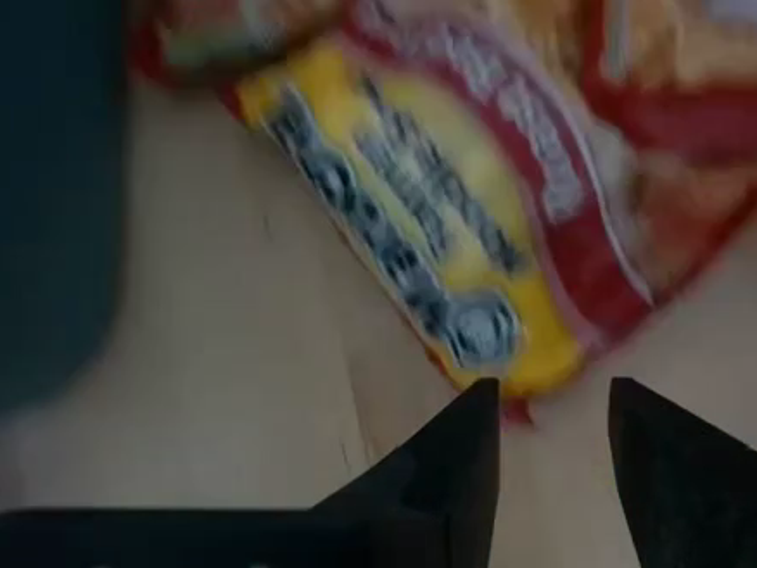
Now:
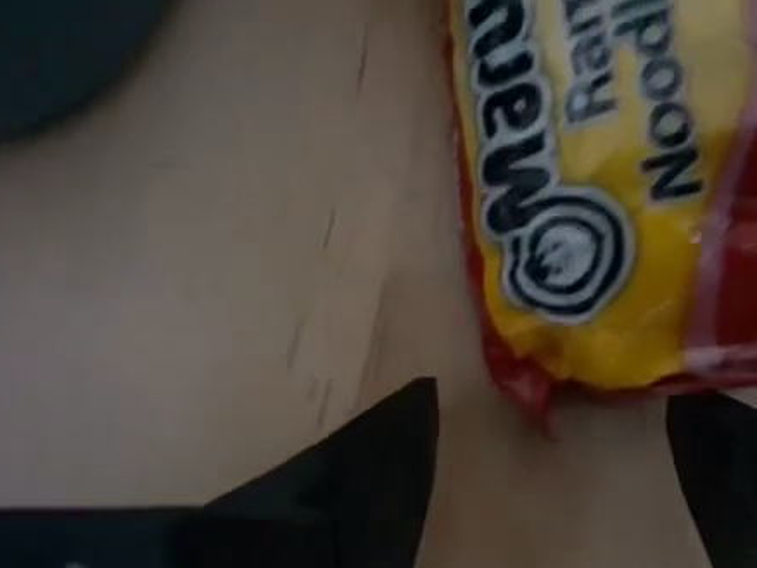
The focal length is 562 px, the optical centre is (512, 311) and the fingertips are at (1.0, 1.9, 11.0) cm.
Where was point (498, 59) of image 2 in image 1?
[376, 235]
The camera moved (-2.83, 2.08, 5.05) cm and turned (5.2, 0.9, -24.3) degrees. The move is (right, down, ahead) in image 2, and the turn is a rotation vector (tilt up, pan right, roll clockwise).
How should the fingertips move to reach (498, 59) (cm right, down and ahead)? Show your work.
Match in image 1: (376, 235)
Lens distortion: small
With the camera's turn undone = (376, 235) rotated by (-5.2, -0.9, 24.3) degrees = (401, 234)
Disparity in y = 234 - 59 = 175 px
Pixels from centre = 234 - 311 = -77 px
Depth = (focal length * move down - pixels from centre * move ahead) / disparity = (562 * 2.08 - (-77) * 5.05) / 175 = (1168.96 - (-388.85)) / 175 = 1557.81 / 175 = 8.9 cm
Right of the camera = (x - centre x) * depth / focal length = (498 - 512) * 8.9 / 562 = -0.2 cm
Down from the camera = (y - centre y) * depth / focal length = (59 - 311) * 8.9 / 562 = -4.0 cm
Offset = (right, down, depth) - fingertips = (-0.2, -4.0, 8.9) - (1.0, 1.9, 11.0) = (-1.2, -5.9, -2.1) cm
Is that point where the fingertips would close? no
